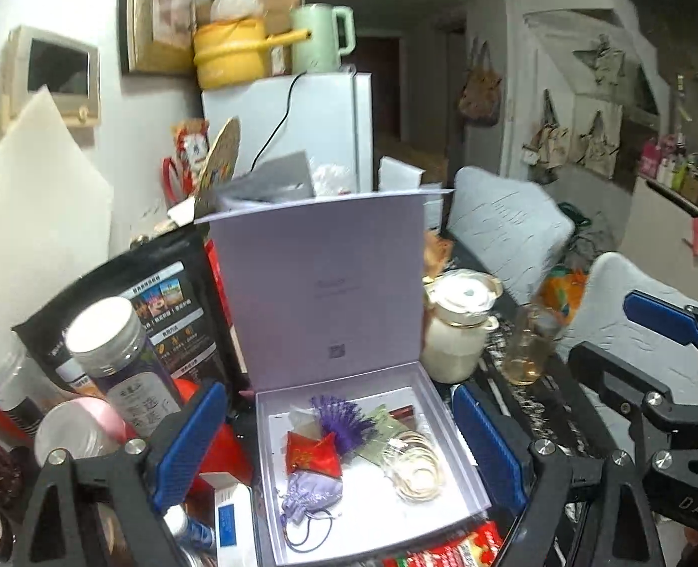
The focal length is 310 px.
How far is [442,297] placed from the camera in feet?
1.232

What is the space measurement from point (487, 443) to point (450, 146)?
3105 mm

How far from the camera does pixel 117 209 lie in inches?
17.33

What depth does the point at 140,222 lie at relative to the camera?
0.532 metres

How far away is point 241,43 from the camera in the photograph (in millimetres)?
613

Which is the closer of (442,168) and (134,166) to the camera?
(134,166)

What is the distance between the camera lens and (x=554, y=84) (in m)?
1.376

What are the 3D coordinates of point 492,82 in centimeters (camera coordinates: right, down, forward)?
(97.4, -135.2, 157.8)

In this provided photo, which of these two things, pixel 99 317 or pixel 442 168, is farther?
pixel 442 168

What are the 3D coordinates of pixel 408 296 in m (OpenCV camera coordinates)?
(0.069, 0.015, 0.353)

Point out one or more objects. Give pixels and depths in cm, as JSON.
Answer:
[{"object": "open lavender box", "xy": [458, 459], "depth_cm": 29.8}]

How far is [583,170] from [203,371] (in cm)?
249.7

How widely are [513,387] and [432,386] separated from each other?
16.4 cm

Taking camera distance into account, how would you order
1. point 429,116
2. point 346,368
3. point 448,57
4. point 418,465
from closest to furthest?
point 418,465 → point 346,368 → point 448,57 → point 429,116

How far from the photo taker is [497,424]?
3.10 inches

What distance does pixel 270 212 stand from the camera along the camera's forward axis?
0.276 m

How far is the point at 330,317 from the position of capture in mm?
339

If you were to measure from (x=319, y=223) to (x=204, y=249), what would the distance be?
4.89 inches
